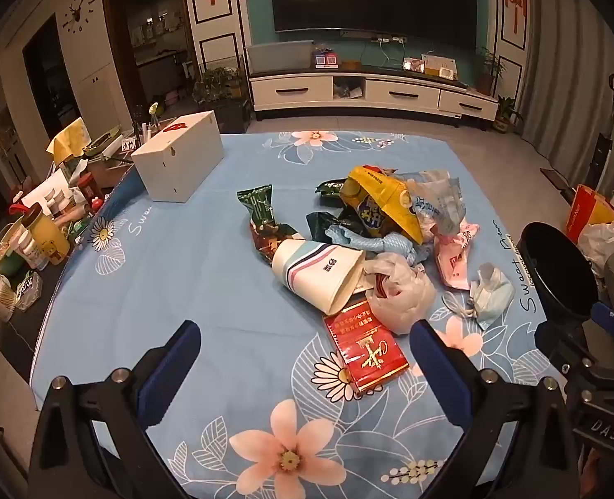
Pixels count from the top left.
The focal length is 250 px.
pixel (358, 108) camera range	1702 millimetres
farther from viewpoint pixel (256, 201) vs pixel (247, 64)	Pixel (247, 64)
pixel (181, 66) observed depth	2614 millimetres
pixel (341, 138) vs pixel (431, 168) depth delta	94 millimetres
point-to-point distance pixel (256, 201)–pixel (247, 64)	1910 millimetres
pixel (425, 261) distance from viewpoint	315 millimetres
